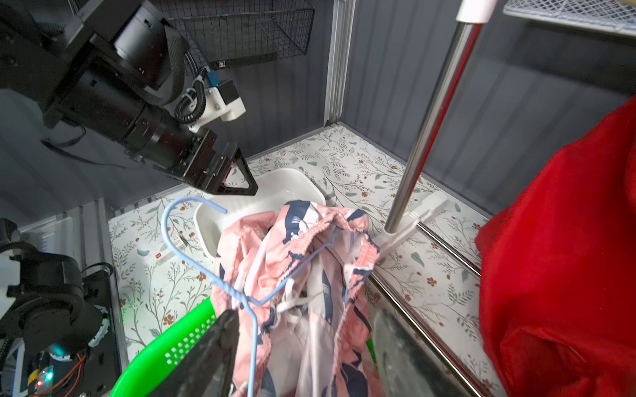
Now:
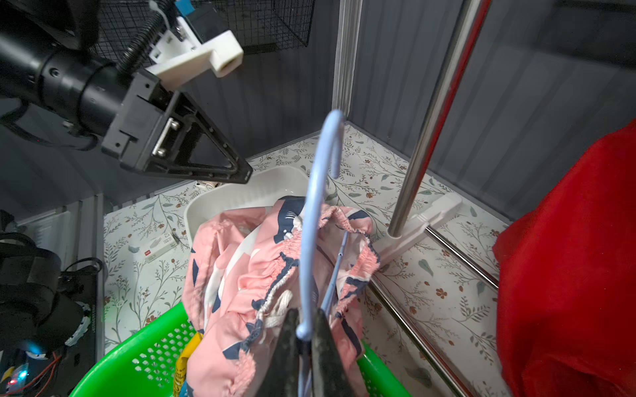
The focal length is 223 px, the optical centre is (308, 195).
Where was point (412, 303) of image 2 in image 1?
[407, 291]
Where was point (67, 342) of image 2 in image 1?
[90, 344]
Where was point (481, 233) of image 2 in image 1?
[464, 227]
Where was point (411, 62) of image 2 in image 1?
[400, 68]
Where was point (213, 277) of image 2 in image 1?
[239, 278]
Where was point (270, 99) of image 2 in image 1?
[266, 102]
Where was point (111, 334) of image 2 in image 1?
[131, 334]
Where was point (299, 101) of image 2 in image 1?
[295, 103]
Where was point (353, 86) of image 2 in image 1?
[345, 89]
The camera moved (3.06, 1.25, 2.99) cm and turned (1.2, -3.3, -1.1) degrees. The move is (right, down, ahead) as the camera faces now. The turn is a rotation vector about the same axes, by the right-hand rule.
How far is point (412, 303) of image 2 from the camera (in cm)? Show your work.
Match in image 1: (407, 291)
Lens distortion: small, but non-square pixels can throw off triangulation
Depth ≈ 35.3 cm
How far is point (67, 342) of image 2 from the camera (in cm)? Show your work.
Match in image 1: (90, 344)
Lens distortion: small, but non-square pixels can throw off triangulation
Depth ≈ 30.3 cm
